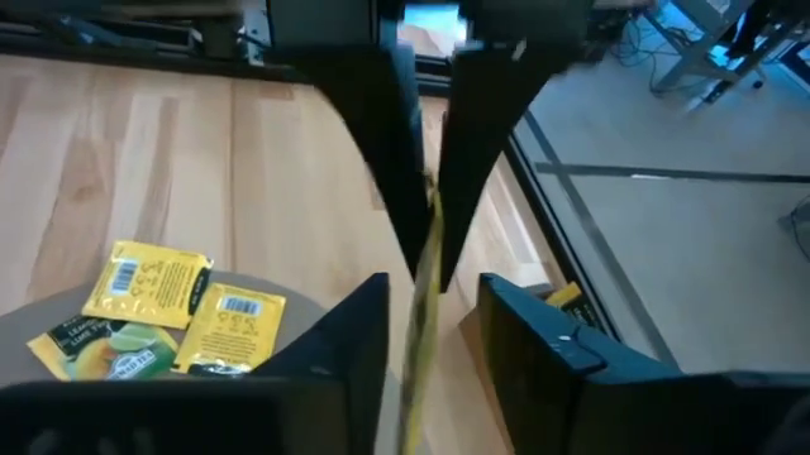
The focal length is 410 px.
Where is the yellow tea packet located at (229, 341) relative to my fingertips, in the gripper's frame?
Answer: 14.4 centimeters left, then 14.0 centimeters down, then 16.9 centimeters forward
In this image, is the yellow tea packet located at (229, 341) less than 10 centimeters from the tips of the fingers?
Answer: no
